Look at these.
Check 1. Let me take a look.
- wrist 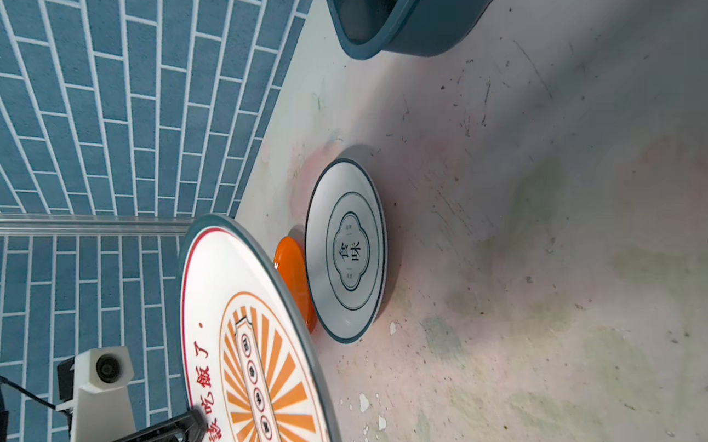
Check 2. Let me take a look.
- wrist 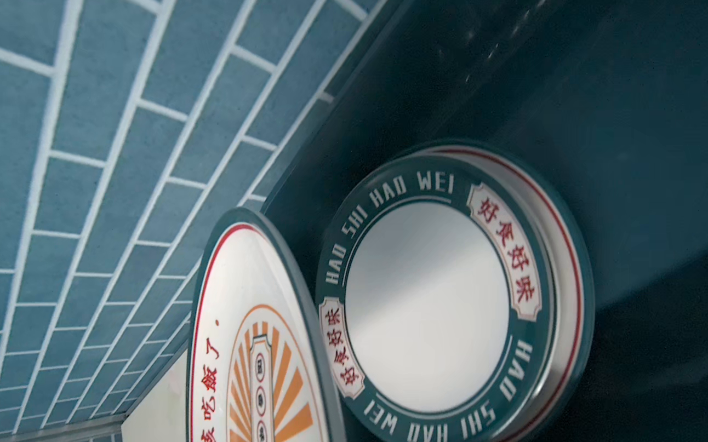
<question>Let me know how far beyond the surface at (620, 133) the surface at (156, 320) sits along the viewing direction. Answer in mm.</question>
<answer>295 mm</answer>
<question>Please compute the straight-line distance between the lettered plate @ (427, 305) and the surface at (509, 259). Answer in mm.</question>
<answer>59 mm</answer>
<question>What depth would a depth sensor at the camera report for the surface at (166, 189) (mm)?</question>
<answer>338 mm</answer>
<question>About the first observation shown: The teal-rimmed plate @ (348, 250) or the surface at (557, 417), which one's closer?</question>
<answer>the surface at (557, 417)</answer>
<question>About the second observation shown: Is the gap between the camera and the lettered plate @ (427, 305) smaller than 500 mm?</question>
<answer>yes</answer>
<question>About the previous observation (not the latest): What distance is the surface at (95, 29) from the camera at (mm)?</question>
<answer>497 mm</answer>
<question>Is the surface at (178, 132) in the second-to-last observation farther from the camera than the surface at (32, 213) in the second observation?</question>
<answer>yes</answer>
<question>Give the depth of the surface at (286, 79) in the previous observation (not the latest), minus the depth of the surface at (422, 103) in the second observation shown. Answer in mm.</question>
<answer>302 mm</answer>
